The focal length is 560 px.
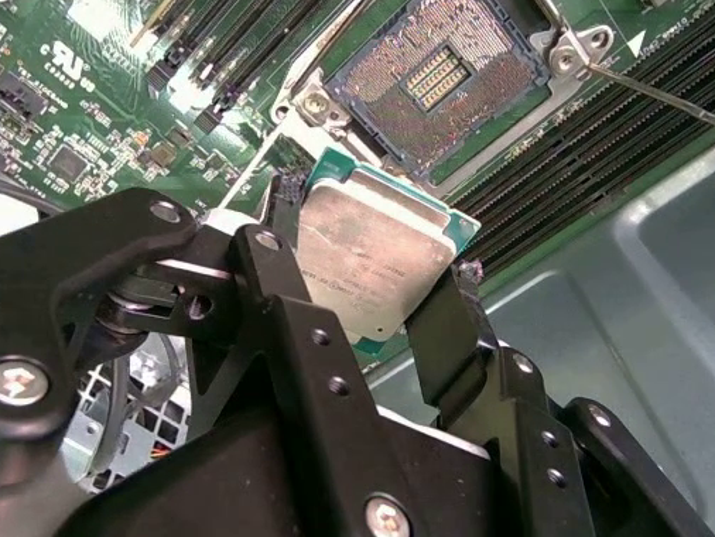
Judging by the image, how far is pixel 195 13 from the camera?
178 mm

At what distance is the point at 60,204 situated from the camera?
0.22 metres

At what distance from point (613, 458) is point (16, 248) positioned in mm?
110

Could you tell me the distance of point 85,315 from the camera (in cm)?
8.9

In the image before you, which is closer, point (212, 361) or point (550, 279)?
point (212, 361)

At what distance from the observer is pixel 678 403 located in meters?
0.17

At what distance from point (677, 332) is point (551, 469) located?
4.50 inches

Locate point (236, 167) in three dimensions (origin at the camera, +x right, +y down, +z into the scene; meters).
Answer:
(-0.046, -0.039, 0.212)

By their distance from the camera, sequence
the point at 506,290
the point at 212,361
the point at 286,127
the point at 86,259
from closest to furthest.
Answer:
the point at 86,259, the point at 212,361, the point at 286,127, the point at 506,290

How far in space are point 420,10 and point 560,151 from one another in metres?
0.07

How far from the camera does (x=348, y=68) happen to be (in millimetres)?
190

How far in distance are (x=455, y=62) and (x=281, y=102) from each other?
61mm

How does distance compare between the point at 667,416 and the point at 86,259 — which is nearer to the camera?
the point at 86,259

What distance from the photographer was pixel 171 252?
10.3 centimetres

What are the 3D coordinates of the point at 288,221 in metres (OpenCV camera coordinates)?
(-0.016, -0.011, 0.133)

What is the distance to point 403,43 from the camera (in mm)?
186

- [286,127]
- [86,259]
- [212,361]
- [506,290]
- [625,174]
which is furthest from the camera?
[506,290]

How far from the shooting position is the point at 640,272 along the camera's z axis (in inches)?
8.06

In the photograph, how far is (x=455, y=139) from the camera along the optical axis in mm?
206

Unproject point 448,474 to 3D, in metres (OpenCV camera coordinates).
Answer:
(0.014, 0.032, 0.087)

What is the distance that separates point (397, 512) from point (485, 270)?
182 mm

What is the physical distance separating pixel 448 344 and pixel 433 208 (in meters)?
0.04

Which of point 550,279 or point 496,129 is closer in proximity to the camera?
point 496,129
